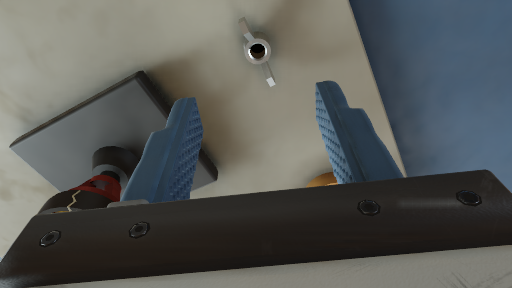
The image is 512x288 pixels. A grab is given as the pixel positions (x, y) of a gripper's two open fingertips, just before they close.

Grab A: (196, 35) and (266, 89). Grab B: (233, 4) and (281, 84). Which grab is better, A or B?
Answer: B

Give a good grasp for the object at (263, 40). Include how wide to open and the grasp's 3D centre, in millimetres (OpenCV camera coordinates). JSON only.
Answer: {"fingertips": [[229, 51], [286, 43]], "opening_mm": 41, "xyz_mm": [1, -68, 231]}

